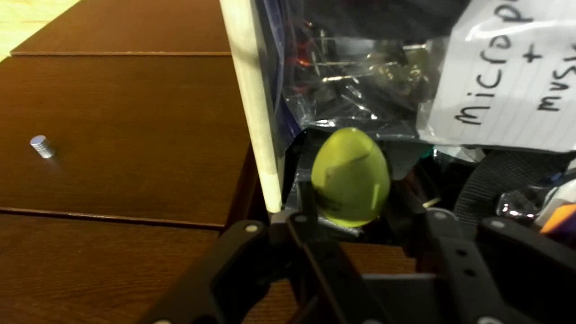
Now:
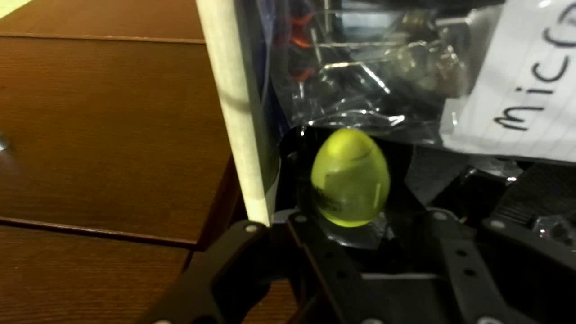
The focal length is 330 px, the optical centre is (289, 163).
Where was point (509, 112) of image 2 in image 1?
[465, 111]
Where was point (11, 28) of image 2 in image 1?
[40, 47]
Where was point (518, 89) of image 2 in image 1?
[469, 94]
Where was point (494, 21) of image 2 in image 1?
[444, 47]
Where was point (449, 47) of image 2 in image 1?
[414, 65]
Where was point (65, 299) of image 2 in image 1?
[124, 273]
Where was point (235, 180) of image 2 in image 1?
[251, 174]
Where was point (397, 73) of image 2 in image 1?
[378, 84]
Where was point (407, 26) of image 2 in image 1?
[383, 50]
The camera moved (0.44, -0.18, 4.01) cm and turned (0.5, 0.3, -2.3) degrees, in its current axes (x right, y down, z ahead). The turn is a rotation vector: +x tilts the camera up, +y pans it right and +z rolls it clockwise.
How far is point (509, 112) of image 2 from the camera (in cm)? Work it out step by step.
Same point in image 1: (465, 111)
Lens distortion: small
Corrected for the turn = (465, 111) rotated by (-0.5, -0.3, 2.3) degrees = (464, 121)
Disparity in x = 464 - 509 = -45 px
Pixels from centre = 464 - 289 = 175 px
Depth = (focal length * move right - pixels from centre * move ahead) / disparity = (330 * 0.44 - 175 * 4.01) / (-45) = (145.2 - 701.75) / (-45) = -556.55 / (-45) = 12.4 cm
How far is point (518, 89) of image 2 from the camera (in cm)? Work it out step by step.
Same point in image 1: (469, 94)
Lens distortion: small
Corrected for the turn = (469, 94) rotated by (-0.5, -0.3, 2.3) degrees = (469, 104)
Disparity in x = 469 - 518 = -49 px
Pixels from centre = 469 - 289 = 180 px
Depth = (focal length * move right - pixels from centre * move ahead) / disparity = (330 * 0.44 - 180 * 4.01) / (-49) = (145.2 - 721.8) / (-49) = -576.6 / (-49) = 11.8 cm
